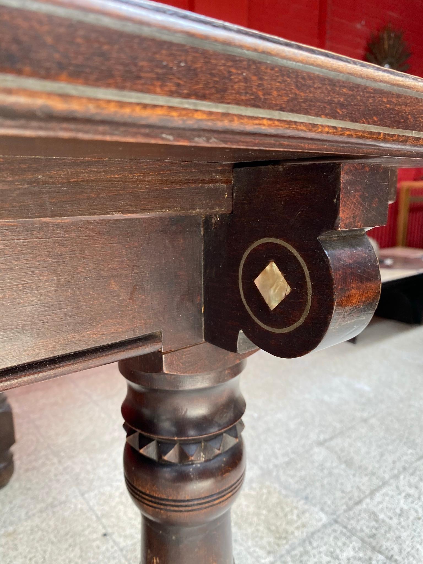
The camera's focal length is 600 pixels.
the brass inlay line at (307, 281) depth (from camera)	40 cm.
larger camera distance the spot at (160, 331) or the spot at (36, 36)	The spot at (160, 331).
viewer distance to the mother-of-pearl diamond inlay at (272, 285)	42 cm.
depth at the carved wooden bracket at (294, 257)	40 cm.
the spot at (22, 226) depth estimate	37 cm.
